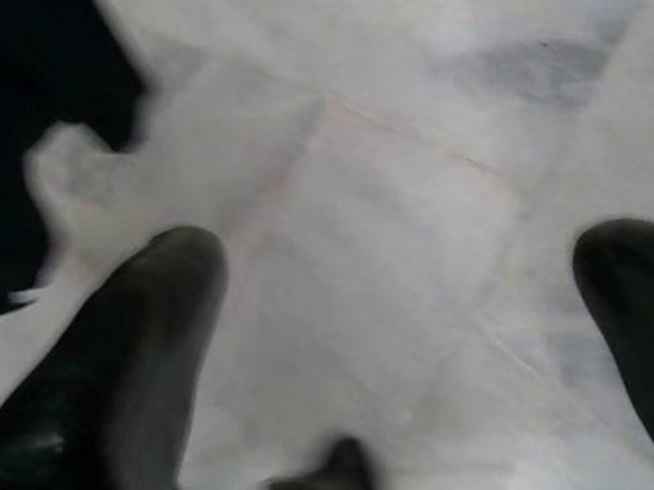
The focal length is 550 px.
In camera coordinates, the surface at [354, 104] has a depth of 69.0 cm.
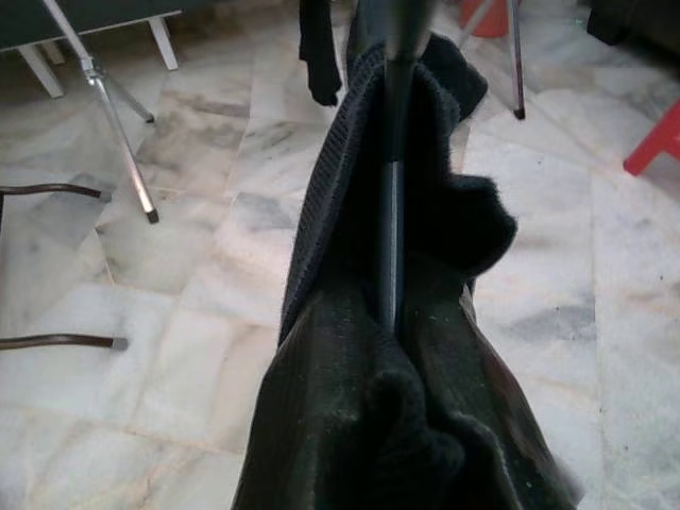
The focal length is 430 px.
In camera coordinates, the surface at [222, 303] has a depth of 91.7 cm.
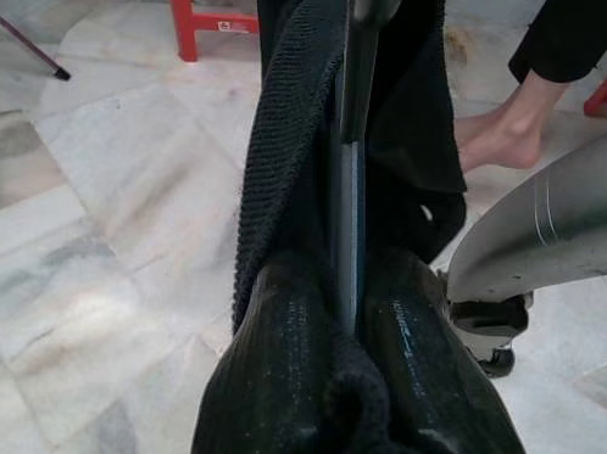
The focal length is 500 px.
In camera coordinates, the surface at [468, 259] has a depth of 45.3 cm.
